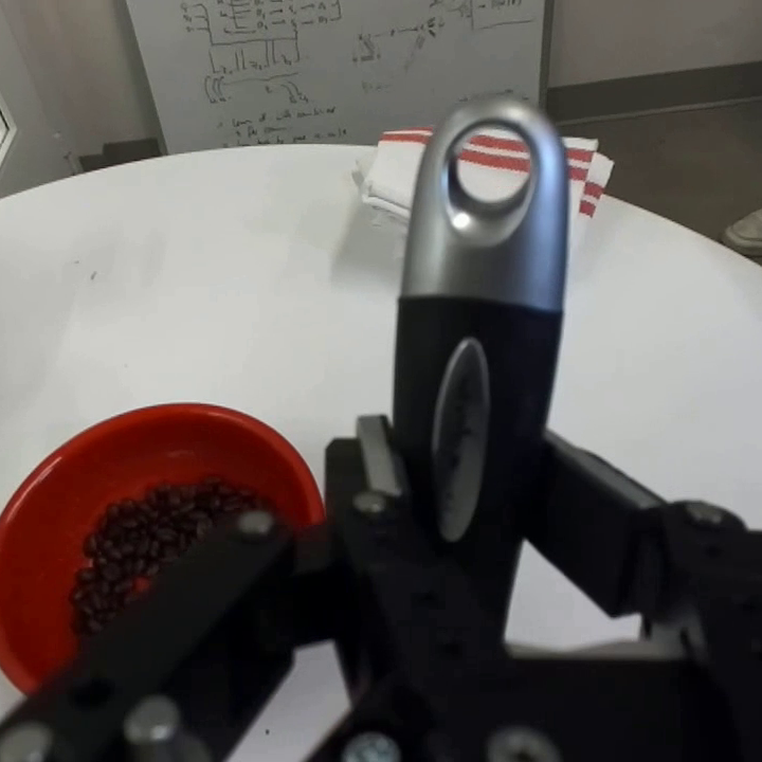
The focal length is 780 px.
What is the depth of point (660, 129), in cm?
196.3
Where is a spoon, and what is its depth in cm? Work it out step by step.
Position in the image: (478, 370)
Endpoints: (396, 350), (556, 362)
Size in the image = √((556 - 396)² + (362 - 350)²) = 160 px
Physical size ≈ 3.0 cm
Distance = focal length × physical size / size in the image = 780 × 3.0 / 160 = 14.6 cm
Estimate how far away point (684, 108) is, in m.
1.991
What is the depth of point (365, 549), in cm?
11.6
